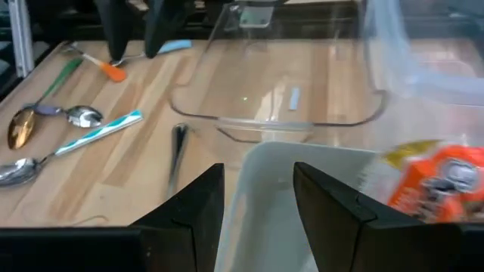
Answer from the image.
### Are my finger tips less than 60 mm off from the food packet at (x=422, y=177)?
no

